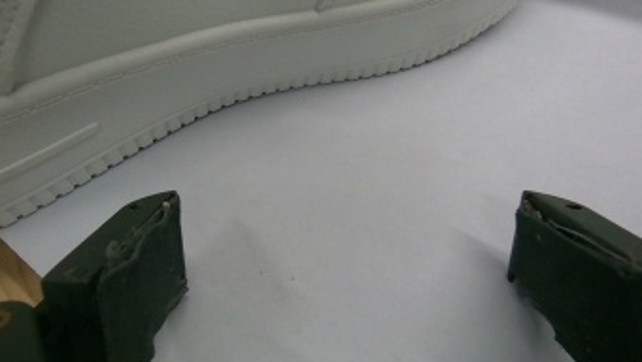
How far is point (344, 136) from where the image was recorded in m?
0.133

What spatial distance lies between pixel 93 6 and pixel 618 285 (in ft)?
0.381

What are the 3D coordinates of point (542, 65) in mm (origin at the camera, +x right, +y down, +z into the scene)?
(83, -44, 157)

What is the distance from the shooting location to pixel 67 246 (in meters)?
0.097

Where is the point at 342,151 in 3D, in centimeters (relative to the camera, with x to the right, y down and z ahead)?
(0.7, -0.9, 12.8)

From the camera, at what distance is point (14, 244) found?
10.8 cm

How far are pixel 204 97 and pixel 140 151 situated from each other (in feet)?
0.088

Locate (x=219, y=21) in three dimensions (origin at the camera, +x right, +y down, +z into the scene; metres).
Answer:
(-0.028, -0.044, 0.112)

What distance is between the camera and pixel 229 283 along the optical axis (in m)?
0.099

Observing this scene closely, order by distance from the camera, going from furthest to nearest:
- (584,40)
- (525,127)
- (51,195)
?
1. (584,40)
2. (525,127)
3. (51,195)

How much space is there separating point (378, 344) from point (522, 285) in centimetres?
3.3

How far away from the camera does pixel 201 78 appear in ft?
0.401

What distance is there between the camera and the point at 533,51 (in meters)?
0.162

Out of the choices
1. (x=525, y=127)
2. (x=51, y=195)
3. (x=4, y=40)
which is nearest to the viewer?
(x=4, y=40)

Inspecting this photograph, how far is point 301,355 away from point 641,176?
11.2cm

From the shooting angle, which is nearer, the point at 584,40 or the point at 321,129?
the point at 321,129

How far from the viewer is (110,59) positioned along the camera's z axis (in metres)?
0.105

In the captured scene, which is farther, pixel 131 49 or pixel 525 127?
pixel 525 127

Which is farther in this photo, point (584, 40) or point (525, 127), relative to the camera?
point (584, 40)

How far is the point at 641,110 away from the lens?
14.1cm

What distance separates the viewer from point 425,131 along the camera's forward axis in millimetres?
135

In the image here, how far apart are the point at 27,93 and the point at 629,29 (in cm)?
21.6
